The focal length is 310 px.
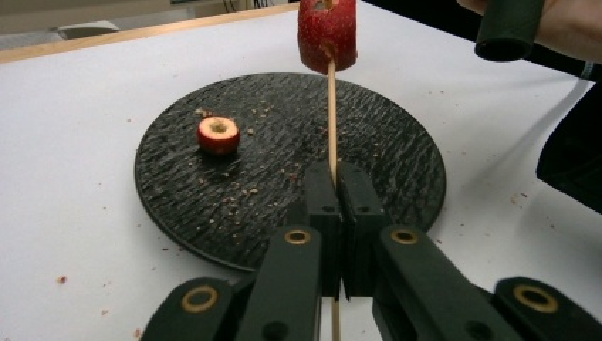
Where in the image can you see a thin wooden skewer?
(330, 112)

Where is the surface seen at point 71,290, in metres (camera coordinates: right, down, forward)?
(-0.116, 0.061, 0.155)

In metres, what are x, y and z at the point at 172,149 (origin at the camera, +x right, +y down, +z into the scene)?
(-0.089, -0.014, 0.212)

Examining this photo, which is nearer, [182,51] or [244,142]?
[244,142]

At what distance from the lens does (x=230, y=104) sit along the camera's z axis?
26.1 centimetres

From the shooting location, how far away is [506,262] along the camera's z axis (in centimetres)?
18.5

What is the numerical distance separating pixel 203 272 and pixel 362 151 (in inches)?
5.52

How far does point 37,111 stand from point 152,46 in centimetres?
15.6

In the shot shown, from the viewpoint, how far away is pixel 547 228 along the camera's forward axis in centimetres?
20.7

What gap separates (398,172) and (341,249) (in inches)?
5.80

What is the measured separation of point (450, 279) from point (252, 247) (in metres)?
0.12

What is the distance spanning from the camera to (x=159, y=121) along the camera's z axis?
8.85 inches

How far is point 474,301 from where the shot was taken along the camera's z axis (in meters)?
0.05

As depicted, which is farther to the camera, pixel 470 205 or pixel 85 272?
pixel 470 205

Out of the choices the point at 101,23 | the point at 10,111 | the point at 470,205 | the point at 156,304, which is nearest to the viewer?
the point at 156,304

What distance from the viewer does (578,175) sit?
6.72 inches

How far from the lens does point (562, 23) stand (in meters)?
0.14

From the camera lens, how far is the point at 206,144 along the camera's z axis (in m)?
0.21
